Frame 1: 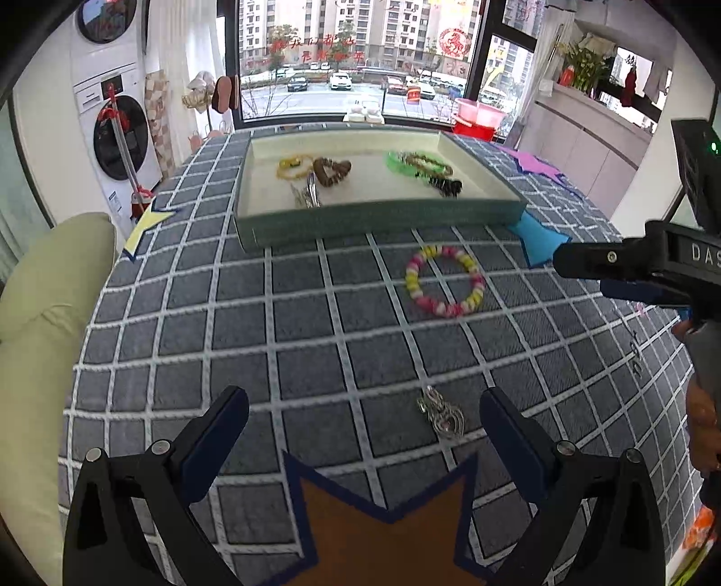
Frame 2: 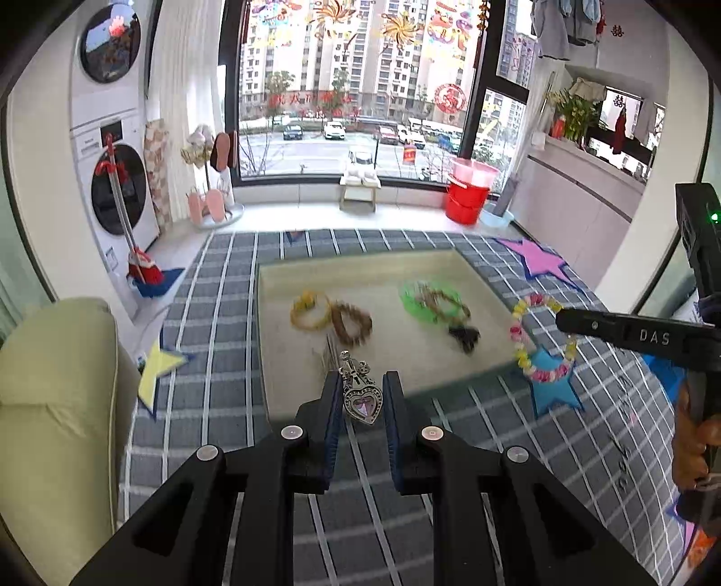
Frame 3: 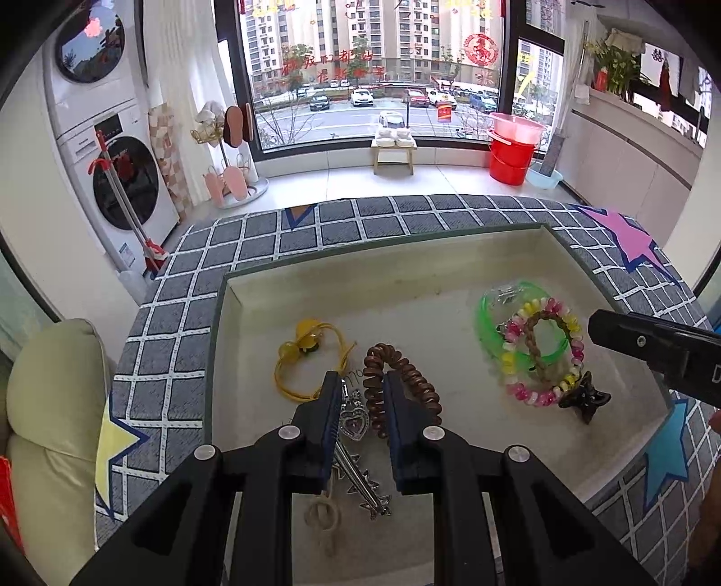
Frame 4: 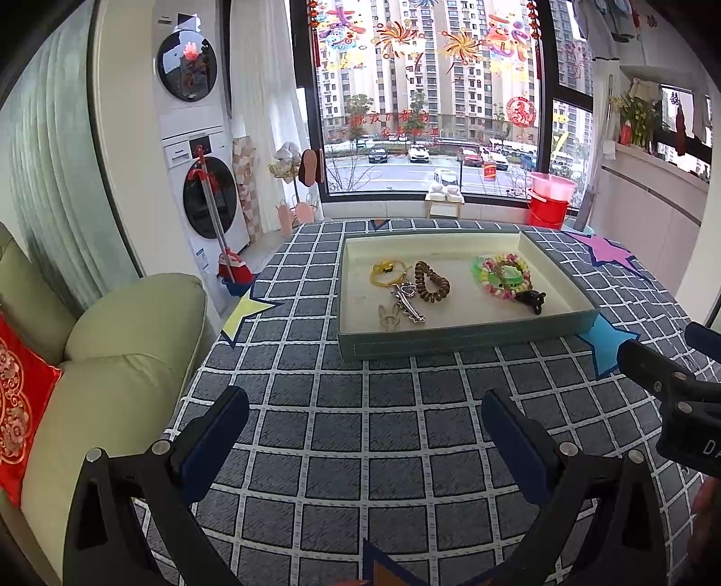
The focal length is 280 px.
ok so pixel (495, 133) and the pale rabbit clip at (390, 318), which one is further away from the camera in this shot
pixel (495, 133)

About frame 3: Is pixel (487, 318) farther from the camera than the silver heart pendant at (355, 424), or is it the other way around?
pixel (487, 318)

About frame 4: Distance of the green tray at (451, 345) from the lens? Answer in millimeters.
~245 mm

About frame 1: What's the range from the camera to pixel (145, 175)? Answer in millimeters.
~1124 mm

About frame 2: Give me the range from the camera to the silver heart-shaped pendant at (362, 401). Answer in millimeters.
~124 mm

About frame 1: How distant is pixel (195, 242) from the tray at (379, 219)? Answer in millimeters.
~167 mm

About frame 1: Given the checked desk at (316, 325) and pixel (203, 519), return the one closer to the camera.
pixel (203, 519)

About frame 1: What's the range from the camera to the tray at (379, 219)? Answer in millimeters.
~223 mm

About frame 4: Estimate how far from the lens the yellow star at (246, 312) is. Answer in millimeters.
~325 mm

